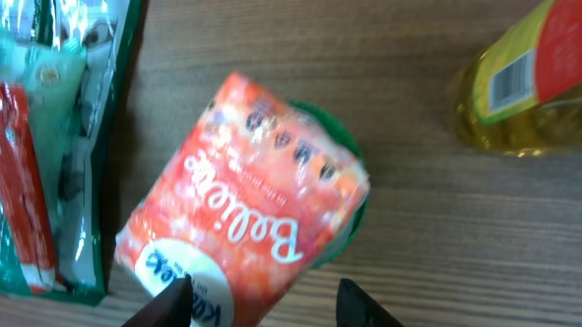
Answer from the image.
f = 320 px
Question: What's the along-axis gap between the gripper tips and the red-orange packet located at (12, 162)?
A) 2.2 in B) 3.8 in
Answer: B)

Question: What's the along-axis gap between the gripper tips and the bottle located at (519, 93)?
A) 1.7 in B) 3.4 in C) 13.6 in D) 6.9 in
Answer: A)

Question: In this wrist-cam shot, is the bottle located at (519, 93) on the left or the right side of the fingers?
A) left B) right
Answer: B)

Question: Side offset from my fingertips to the red-orange packet located at (12, 162)?
A) right: 5.7 in B) left: 5.7 in
Answer: B)

